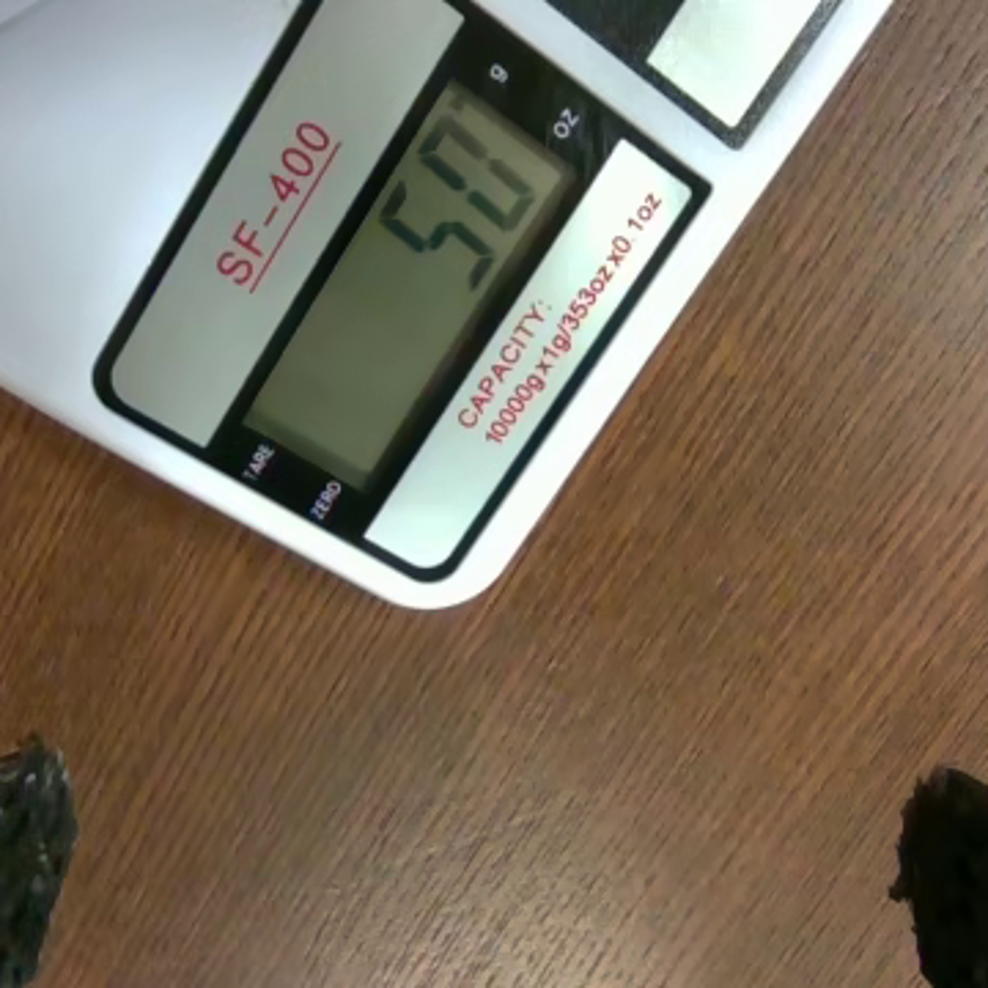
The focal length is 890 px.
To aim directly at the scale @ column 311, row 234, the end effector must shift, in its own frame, up.
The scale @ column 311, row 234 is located 3 inches from the end effector's fingertips.
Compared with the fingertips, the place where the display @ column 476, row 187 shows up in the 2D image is higher.
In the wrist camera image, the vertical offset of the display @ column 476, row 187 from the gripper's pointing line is 2 inches up.
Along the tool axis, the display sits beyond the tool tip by 2 inches.
